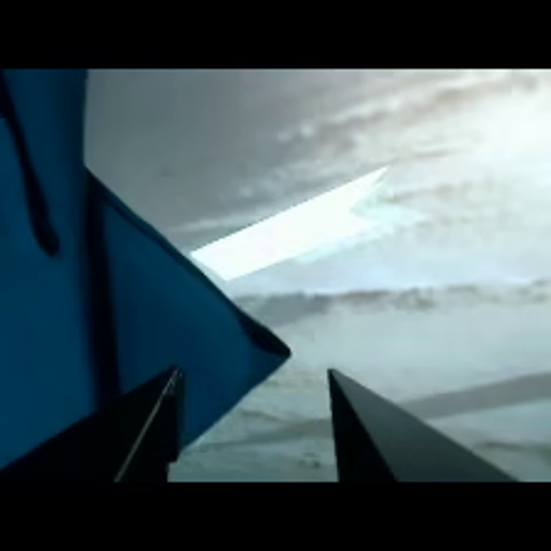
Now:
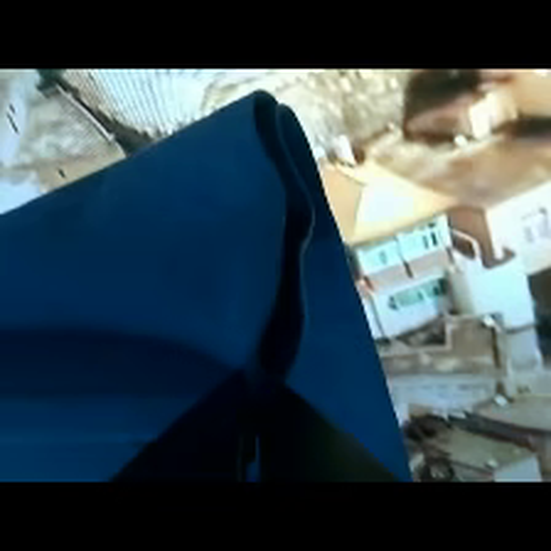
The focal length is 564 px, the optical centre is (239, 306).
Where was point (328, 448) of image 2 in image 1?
on the gripper
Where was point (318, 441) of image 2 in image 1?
on the gripper
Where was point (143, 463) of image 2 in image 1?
on the gripper
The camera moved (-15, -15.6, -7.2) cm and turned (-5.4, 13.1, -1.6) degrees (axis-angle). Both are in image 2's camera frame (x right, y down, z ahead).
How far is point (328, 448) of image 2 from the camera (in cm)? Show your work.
Same point in image 1: it moves with the camera, so can't triangulate
Estimated depth: about 11.1 cm
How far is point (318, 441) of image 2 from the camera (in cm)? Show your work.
Same point in image 1: it moves with the camera, so can't triangulate
Estimated depth: about 11.5 cm
